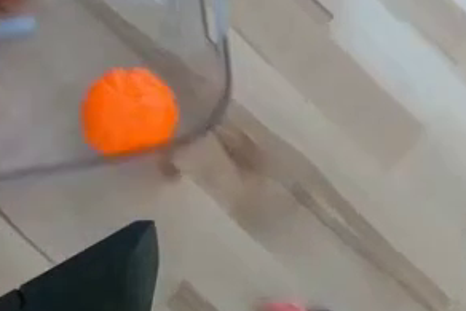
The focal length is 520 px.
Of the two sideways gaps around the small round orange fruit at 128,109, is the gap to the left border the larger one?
no
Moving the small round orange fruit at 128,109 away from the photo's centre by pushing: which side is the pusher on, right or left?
right
